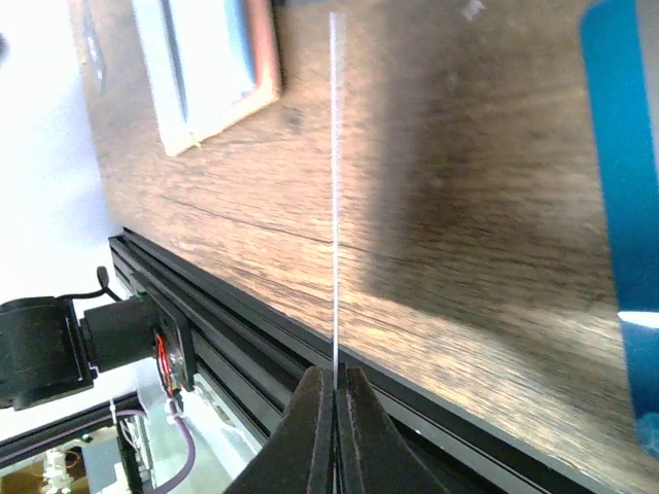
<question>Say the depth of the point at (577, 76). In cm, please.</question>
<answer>7.5 centimeters</answer>
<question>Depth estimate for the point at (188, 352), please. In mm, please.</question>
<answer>336 millimeters</answer>
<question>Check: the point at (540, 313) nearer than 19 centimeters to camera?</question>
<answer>Yes</answer>
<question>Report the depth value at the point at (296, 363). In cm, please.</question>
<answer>20.8 centimeters</answer>
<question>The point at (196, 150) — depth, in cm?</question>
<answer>24.6 centimeters</answer>
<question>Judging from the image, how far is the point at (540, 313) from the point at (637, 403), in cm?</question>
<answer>2.4 centimeters</answer>
